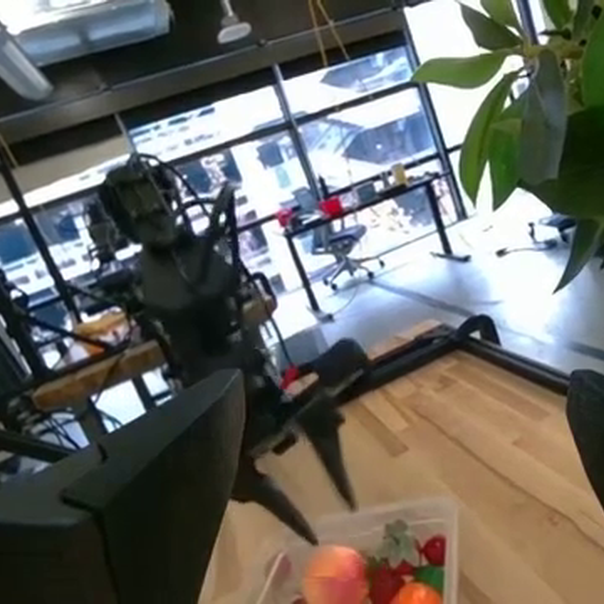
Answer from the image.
Can you tell me how I should move the hand, sideways, vertically and forward or back, to get to the strawberry at column 433, row 551, in centimeters? Digits only. Count left and down and forward as positive.

-3.8, 28.4, 24.3

